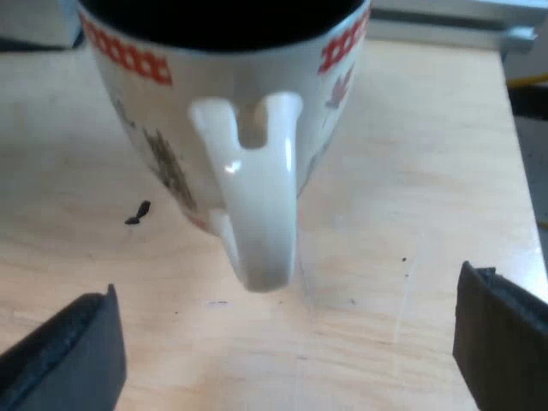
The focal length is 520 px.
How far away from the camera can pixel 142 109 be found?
0.139m

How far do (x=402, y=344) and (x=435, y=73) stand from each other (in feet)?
0.522

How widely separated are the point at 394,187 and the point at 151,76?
0.437ft

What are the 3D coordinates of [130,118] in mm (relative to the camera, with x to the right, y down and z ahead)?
(-43, -27, 148)

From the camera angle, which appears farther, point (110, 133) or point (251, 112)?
point (110, 133)

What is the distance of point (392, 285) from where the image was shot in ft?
0.656

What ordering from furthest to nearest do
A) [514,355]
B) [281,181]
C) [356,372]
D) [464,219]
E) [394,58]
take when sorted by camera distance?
[394,58] > [464,219] > [356,372] > [281,181] > [514,355]

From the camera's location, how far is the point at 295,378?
17.6cm

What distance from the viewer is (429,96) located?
269 millimetres

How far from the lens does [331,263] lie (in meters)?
0.205

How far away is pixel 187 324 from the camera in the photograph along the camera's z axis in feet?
0.613

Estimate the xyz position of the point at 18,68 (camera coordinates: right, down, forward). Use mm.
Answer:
(-133, -74, 267)

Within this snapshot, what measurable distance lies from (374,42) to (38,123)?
0.180m

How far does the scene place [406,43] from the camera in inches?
11.61

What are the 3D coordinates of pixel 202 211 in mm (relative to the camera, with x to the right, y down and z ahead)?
(-28, -1, 183)

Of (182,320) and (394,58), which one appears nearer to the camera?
(182,320)

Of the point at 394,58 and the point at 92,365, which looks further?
the point at 394,58

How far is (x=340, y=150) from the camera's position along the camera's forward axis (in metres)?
0.243

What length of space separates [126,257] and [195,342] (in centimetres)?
4.6

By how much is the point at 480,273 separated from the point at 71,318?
2.98 inches

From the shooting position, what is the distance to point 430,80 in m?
0.277

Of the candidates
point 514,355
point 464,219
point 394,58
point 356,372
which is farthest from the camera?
point 394,58

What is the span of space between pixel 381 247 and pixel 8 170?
161mm
